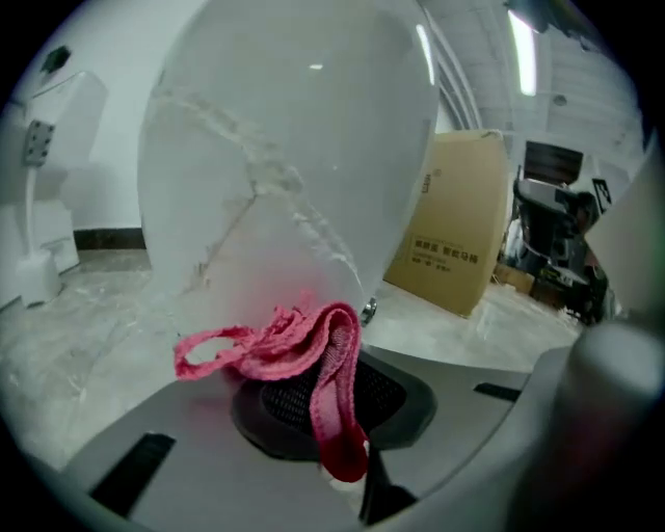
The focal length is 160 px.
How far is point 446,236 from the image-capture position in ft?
1.500

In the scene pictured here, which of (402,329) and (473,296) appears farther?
(473,296)

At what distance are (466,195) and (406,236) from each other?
0.258 meters

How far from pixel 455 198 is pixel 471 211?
6.8 cm

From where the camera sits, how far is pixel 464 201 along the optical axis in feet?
1.298

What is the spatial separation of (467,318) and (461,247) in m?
0.235

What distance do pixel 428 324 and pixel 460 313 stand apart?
0.185 meters

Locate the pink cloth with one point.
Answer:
(302,358)

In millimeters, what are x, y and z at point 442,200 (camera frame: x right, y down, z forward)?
(396, -231, 454)

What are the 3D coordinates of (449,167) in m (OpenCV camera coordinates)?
(0.422, -0.344, 0.414)

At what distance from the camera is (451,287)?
446 millimetres

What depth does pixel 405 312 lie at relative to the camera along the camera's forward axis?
414 mm

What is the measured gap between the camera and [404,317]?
38.6cm

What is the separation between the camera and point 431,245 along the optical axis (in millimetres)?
500

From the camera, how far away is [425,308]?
453 mm

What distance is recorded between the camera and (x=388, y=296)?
51.0 cm

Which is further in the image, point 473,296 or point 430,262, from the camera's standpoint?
point 430,262
